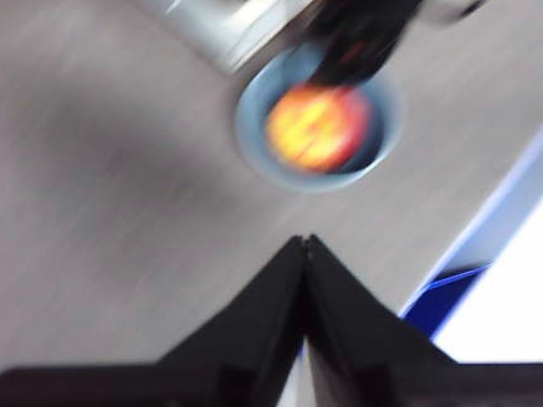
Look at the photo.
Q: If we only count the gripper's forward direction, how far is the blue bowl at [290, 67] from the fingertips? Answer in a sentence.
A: Along where the gripper points, the separation between its tips and the blue bowl at [290, 67] is 343 millimeters.
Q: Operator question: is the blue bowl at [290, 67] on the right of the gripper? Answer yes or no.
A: No.
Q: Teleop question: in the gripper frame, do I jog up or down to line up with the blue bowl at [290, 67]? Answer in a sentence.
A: In the gripper's frame, the vertical direction toward the blue bowl at [290, 67] is down.
